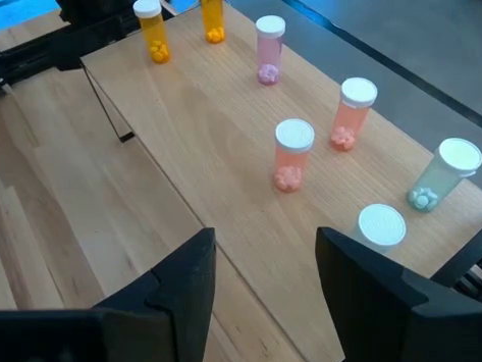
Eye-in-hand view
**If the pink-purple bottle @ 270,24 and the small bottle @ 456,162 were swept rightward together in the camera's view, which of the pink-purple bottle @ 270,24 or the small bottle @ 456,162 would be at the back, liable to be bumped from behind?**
the pink-purple bottle

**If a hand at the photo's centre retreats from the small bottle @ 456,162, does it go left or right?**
left

